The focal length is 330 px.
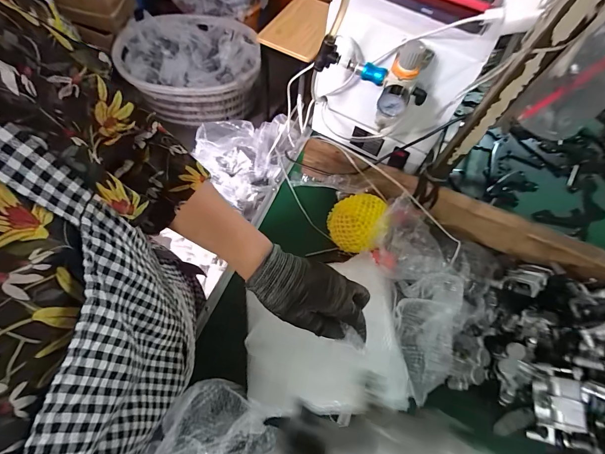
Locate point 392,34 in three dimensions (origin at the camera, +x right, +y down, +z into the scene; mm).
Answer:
(124, -268, 466)

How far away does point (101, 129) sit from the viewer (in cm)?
23.9

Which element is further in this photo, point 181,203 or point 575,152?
point 575,152

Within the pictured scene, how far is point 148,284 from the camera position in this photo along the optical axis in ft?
0.864

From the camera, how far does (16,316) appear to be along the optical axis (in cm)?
16.6

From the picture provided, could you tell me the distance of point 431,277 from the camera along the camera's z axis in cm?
50.8

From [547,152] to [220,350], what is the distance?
0.891 meters

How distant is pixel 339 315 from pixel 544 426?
43.3 cm

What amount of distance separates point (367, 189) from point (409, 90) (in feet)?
0.549

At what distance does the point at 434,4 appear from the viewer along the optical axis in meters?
0.480

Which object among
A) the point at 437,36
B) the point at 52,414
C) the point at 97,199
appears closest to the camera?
the point at 52,414

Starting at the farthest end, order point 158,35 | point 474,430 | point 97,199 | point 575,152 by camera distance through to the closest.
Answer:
point 158,35, point 575,152, point 474,430, point 97,199

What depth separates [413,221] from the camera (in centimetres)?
58.3

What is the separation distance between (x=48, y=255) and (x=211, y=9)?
5.642 ft

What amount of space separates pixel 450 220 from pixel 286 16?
1.094 m

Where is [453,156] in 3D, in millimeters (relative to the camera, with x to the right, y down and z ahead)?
(235, -110, 524)

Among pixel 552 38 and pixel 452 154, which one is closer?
pixel 552 38

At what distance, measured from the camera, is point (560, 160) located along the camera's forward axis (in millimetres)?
745

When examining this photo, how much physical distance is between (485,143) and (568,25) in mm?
437

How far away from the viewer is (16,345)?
164 mm

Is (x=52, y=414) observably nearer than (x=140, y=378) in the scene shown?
Yes

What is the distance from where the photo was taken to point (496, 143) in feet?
2.465

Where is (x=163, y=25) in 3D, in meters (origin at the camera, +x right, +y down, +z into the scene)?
(-0.632, -0.912, 1.474)
